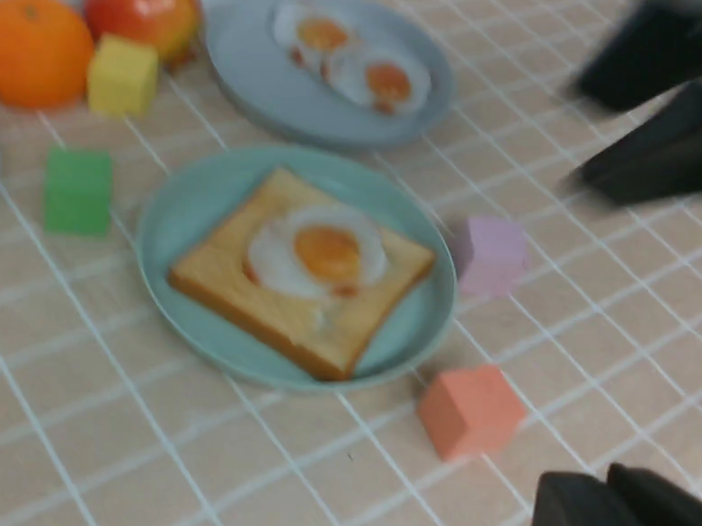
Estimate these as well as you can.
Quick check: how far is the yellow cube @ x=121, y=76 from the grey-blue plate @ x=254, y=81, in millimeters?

113 millimeters

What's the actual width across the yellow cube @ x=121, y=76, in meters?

0.044 meters

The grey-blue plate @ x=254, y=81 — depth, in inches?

23.1 inches

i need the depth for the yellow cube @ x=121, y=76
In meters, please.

0.510 meters

